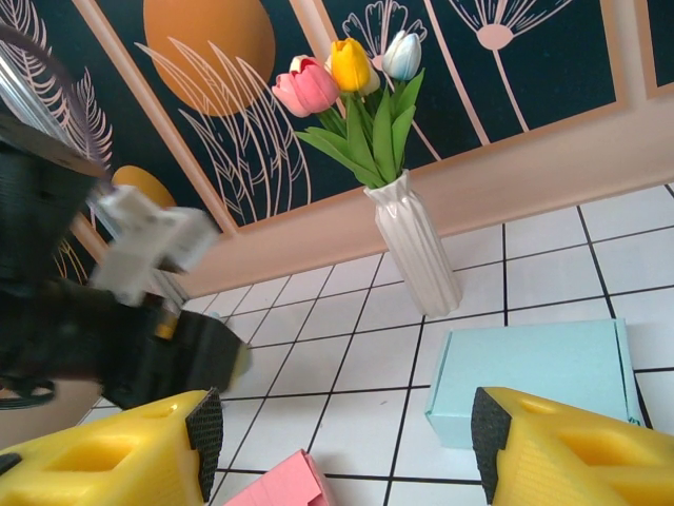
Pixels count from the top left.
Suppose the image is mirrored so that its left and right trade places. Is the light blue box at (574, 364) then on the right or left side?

Left

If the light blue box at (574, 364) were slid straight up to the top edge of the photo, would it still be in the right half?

Yes

